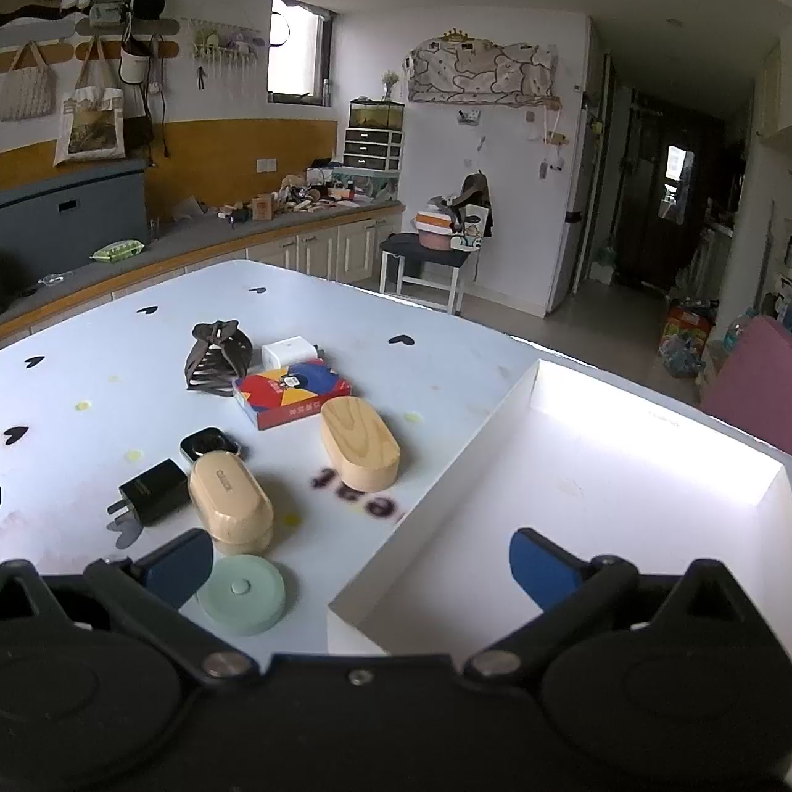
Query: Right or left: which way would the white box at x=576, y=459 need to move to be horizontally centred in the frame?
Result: left
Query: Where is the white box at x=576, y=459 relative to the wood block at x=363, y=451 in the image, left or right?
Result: right
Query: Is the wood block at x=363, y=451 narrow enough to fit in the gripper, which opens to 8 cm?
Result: yes
